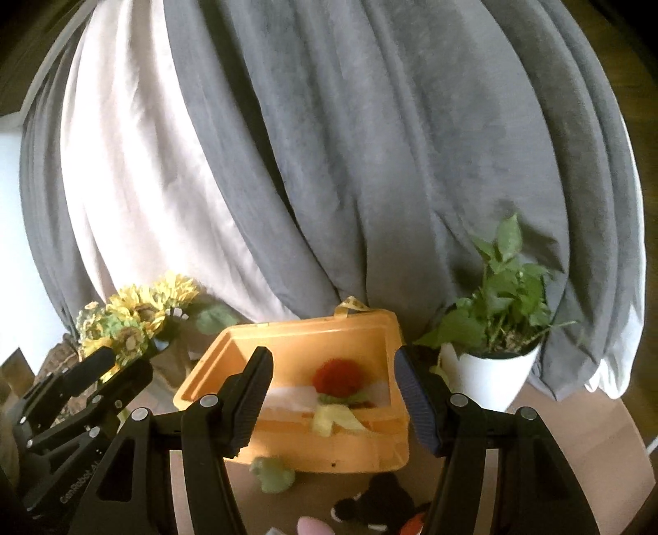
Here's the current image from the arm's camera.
[request] Checking: how far is the open orange box near (288, 449) from my camera right now? In millimeters, please. Reply in plain English.
[reply] Close to 268 mm.
[request] Point to a sunflower bouquet, then give the depth in millimeters.
[reply] (131, 320), 285 mm
[request] What is the depth value of pixel (443, 243)? In millimeters, please. Reply in plain English.
[reply] About 394 mm from the camera.
